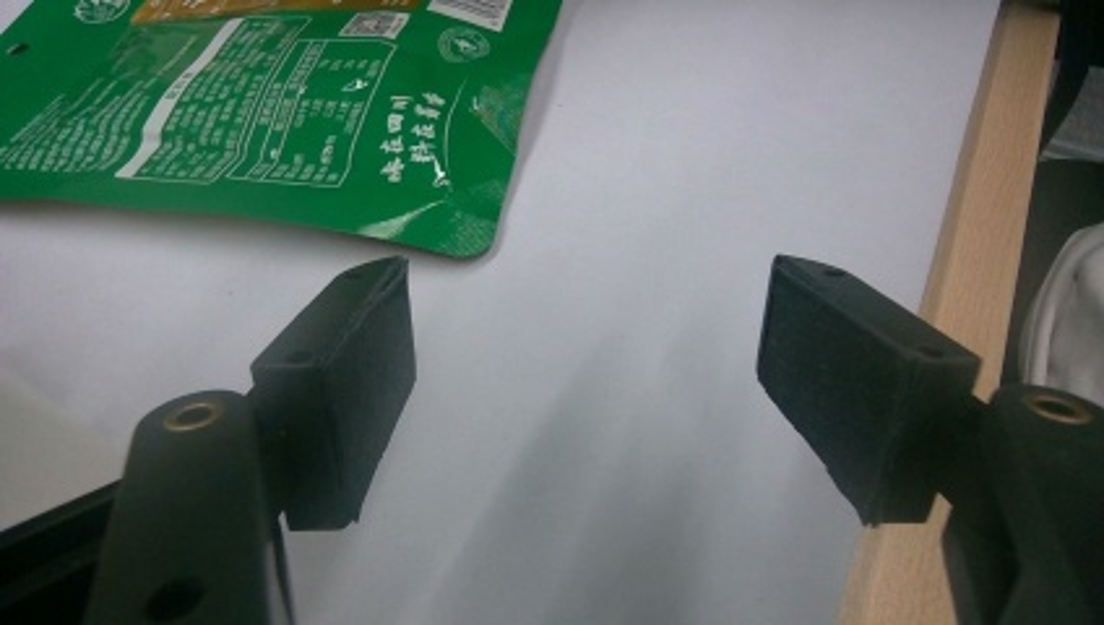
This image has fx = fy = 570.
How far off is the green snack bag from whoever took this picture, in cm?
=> Approximately 17.9 cm.
